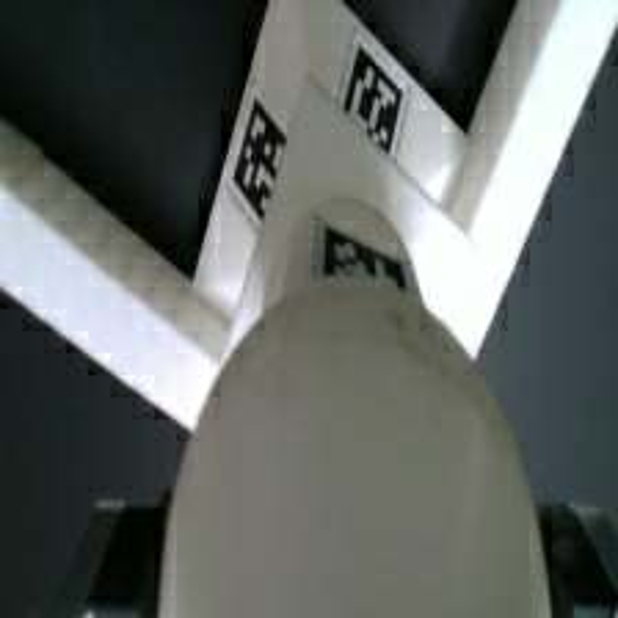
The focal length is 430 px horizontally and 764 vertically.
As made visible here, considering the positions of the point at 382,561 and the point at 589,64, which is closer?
the point at 382,561

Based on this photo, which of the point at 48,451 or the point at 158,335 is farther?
the point at 48,451

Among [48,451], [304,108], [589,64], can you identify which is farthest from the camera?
[48,451]

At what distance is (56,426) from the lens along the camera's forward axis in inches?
8.06

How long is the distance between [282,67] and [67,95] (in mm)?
87

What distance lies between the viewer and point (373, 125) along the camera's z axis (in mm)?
165

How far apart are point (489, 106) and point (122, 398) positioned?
0.175 metres

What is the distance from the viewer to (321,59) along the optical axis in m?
0.161

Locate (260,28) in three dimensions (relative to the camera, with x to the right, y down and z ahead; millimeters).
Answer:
(-21, -61, 173)

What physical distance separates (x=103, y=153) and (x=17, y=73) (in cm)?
3.5

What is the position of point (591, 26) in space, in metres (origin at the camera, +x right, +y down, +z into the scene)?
(0.095, -0.053, 0.149)

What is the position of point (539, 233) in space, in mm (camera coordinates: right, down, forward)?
(102, -18, 198)

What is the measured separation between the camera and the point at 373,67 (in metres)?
0.167

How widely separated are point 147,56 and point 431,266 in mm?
120

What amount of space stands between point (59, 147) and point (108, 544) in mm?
129

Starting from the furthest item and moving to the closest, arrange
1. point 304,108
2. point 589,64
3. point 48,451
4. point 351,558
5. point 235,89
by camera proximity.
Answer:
point 48,451 → point 235,89 → point 589,64 → point 304,108 → point 351,558

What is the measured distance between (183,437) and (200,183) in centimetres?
7.1

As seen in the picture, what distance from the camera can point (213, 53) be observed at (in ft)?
0.572

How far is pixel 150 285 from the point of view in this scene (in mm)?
175

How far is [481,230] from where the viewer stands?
0.535 ft

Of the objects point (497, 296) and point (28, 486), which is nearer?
point (497, 296)

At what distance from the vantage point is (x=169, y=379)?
6.71 inches

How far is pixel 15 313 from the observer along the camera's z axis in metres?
0.192
